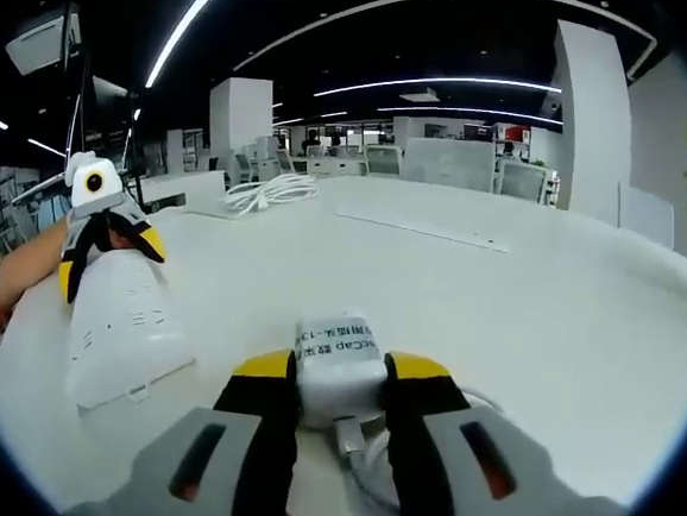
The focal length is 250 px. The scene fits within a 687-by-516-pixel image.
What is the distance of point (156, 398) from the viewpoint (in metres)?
0.092

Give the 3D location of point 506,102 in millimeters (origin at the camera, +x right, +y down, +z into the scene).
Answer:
(3406, -3154, 3618)

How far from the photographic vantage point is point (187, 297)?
187 millimetres

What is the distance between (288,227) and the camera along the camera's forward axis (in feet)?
1.205

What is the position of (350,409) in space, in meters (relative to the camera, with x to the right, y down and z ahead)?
(0.003, 0.059, 0.085)

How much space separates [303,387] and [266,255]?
8.30 inches

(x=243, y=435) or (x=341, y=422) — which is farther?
(x=341, y=422)

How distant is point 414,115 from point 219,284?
5.465m

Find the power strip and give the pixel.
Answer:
(123, 326)

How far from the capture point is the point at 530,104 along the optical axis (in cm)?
333.8

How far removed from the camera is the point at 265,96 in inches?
165.58

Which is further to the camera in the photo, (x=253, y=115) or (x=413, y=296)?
(x=253, y=115)

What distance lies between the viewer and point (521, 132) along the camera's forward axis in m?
3.804

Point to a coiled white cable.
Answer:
(269, 189)

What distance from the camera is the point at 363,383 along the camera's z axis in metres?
0.083

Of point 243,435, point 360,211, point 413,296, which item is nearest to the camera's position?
point 243,435

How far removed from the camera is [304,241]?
0.310 metres

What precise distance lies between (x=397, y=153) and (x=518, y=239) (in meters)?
2.225

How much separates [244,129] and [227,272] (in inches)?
196.65

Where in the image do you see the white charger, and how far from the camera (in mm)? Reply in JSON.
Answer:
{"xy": [338, 344], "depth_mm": 101}
